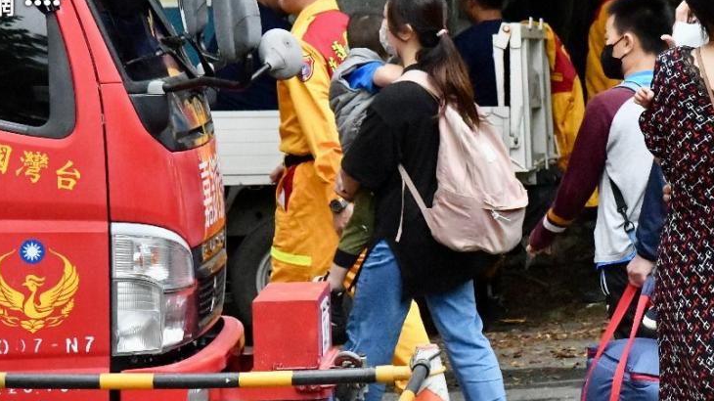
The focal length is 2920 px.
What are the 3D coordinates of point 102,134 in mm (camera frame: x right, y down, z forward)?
(-788, -204, 9041)

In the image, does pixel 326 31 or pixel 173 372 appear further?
pixel 326 31

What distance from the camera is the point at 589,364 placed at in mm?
9173

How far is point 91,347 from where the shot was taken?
9109mm

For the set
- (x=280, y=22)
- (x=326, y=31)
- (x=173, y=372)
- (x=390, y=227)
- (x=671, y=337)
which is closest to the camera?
(x=671, y=337)

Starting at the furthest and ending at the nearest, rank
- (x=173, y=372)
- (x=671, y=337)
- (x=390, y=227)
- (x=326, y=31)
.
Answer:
(x=326, y=31), (x=390, y=227), (x=173, y=372), (x=671, y=337)

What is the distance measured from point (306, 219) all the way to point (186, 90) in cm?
286

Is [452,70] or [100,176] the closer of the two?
[100,176]

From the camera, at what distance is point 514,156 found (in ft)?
54.3

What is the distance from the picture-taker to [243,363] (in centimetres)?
1023

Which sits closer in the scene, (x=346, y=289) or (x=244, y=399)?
(x=244, y=399)

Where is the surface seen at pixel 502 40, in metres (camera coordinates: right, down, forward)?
(0.83, -0.91, 16.66)

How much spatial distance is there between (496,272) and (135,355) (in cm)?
903

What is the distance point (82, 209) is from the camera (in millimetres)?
9028

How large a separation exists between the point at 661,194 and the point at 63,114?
2.03 metres

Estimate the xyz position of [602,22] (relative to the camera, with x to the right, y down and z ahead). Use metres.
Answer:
(1.62, -1.17, 19.24)

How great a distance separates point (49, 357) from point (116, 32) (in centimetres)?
111

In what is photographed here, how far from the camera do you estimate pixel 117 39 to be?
9.43 metres

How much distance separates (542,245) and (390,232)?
564mm

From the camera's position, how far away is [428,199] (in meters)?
10.9

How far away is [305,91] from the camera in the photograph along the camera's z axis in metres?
12.4

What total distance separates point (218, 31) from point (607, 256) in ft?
6.59

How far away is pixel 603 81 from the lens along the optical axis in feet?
64.7
